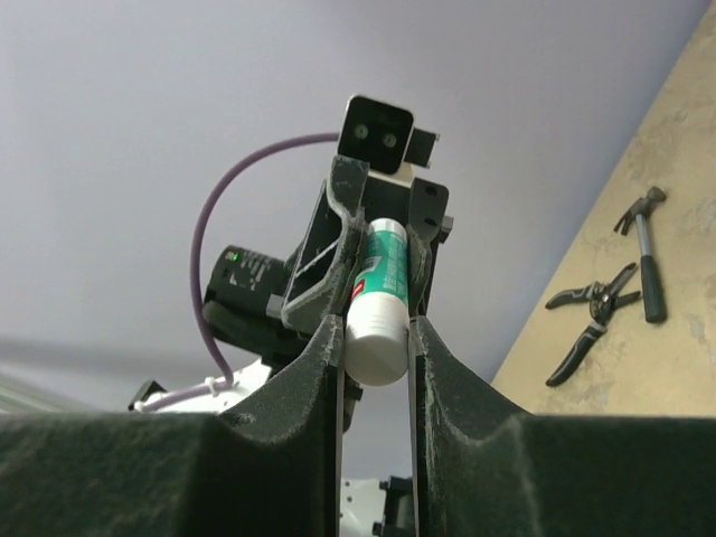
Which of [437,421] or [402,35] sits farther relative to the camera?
[402,35]

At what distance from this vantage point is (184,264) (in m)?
0.746

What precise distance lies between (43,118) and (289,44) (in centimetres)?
36.0

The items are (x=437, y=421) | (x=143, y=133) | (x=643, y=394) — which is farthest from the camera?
(x=143, y=133)

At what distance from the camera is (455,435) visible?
0.063m

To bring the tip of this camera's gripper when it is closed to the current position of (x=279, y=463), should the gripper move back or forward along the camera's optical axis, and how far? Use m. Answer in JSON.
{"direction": "back", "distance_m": 0.091}

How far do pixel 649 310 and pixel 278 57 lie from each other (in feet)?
1.805

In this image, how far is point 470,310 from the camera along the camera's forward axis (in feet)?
2.473

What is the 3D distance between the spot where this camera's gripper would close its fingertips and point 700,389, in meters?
0.362

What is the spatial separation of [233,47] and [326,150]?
0.181 meters

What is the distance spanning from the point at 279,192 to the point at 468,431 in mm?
675

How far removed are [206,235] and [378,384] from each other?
63.8cm

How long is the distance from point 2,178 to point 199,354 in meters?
0.376

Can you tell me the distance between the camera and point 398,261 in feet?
0.579

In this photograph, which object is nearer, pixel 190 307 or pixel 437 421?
pixel 437 421

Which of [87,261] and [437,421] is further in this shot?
[87,261]

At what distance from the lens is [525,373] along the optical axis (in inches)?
25.69

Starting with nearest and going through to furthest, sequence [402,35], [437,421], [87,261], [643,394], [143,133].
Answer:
[437,421] → [643,394] → [402,35] → [143,133] → [87,261]

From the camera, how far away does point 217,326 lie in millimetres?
344

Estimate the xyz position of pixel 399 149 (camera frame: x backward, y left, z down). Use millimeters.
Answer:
(-300, -26, -74)

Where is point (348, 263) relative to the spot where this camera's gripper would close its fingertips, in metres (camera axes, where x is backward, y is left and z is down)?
(-0.031, 0.009, -0.030)

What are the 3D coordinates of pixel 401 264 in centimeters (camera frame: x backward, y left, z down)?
(-17.7, -1.6, -0.1)

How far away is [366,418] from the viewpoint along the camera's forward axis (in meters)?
0.816

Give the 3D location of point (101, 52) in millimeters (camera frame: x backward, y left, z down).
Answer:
(-672, 345, -292)

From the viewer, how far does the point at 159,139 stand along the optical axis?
69.8cm

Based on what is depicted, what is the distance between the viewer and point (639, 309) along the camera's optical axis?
19.13 inches

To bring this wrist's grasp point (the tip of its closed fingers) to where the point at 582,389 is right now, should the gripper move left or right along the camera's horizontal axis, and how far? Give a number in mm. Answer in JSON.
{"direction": "right", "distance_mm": 242}
